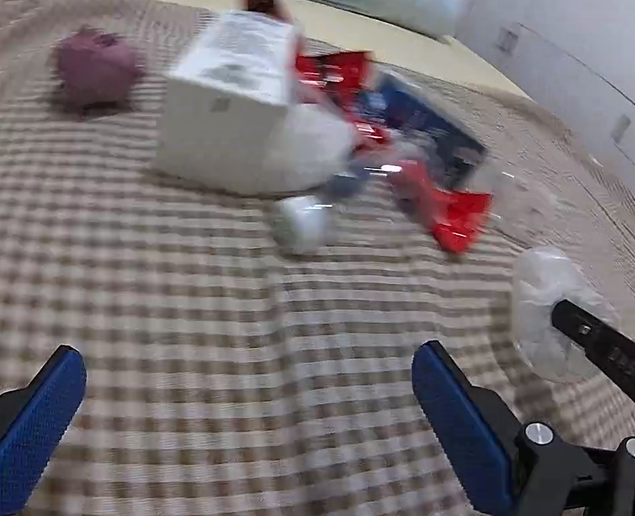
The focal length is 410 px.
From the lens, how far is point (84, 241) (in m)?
0.189

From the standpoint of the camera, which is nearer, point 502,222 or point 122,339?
point 122,339

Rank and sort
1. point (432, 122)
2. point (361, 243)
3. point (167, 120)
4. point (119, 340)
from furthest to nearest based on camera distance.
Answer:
1. point (432, 122)
2. point (361, 243)
3. point (167, 120)
4. point (119, 340)

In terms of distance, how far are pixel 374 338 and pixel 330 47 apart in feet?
2.090

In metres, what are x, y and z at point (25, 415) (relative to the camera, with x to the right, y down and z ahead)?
(-0.061, 0.036, 0.067)

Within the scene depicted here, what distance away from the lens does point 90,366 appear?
0.148 metres

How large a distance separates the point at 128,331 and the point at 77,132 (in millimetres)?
169

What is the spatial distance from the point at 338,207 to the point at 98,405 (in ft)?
0.662

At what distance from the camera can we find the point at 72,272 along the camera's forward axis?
0.569ft

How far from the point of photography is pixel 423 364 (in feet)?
0.375

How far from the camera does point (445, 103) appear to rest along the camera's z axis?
2.230ft

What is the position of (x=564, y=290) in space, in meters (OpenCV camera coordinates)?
(0.163, 0.023, 0.232)

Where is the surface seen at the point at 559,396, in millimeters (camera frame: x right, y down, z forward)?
(179, 100, 247)

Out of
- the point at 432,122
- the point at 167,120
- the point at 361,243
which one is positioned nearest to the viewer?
the point at 167,120

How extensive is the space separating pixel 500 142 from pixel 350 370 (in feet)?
1.968

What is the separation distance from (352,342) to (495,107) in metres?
0.840

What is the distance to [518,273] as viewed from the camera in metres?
0.256

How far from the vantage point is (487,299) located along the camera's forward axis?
0.288 m

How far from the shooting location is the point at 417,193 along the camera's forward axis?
319mm

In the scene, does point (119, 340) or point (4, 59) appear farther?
point (4, 59)

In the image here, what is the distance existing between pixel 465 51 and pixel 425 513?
163.8 centimetres

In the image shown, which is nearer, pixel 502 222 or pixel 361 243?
pixel 361 243

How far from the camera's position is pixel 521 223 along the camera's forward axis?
379 millimetres
